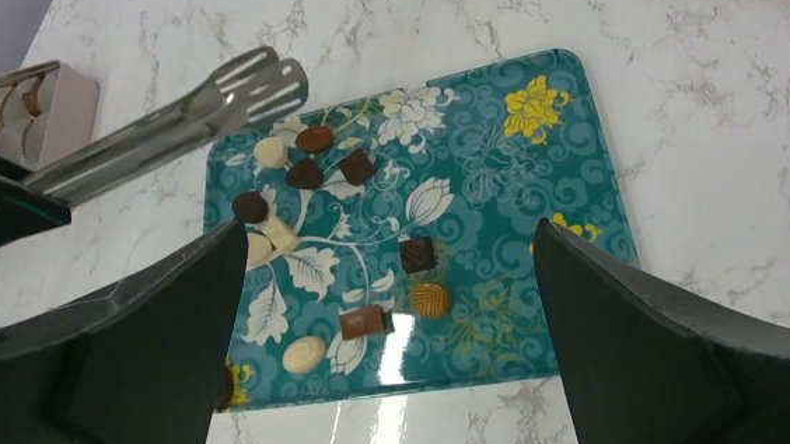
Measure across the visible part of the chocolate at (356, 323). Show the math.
Actual size ≈ 3.6 cm
Edges: (341, 327), (383, 317)
Apparent size = √((383 − 341)² + (327 − 317)²) = 43 px
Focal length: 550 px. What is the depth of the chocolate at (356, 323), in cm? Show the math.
Depth = focal length × actual size ÷ apparent size = 550 × 3.6 ÷ 43 = 46.0 cm
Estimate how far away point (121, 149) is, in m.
0.338
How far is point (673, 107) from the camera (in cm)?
44.3
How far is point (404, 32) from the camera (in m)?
0.561
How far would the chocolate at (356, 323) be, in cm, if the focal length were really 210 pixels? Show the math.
Depth = focal length × actual size ÷ apparent size = 210 × 3.6 ÷ 43 = 17.6 cm
